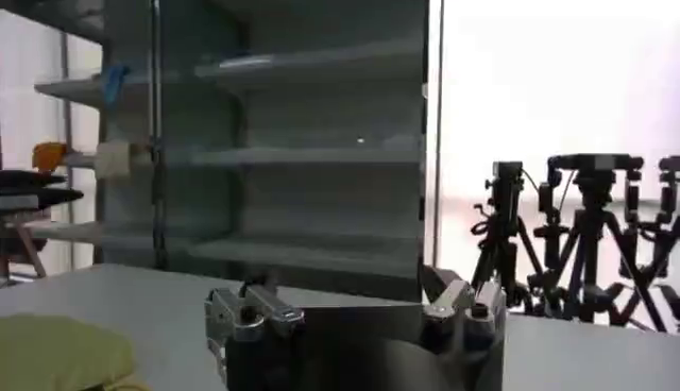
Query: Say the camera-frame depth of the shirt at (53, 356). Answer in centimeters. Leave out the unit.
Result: 43.3
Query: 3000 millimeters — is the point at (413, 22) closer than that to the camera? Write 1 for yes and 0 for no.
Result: 1
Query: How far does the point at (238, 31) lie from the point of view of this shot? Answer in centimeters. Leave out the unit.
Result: 164.5
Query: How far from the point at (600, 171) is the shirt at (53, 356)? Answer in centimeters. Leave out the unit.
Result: 134.1
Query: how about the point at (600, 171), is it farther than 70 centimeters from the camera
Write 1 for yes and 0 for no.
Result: 1
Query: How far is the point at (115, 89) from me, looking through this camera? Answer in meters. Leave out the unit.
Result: 1.496
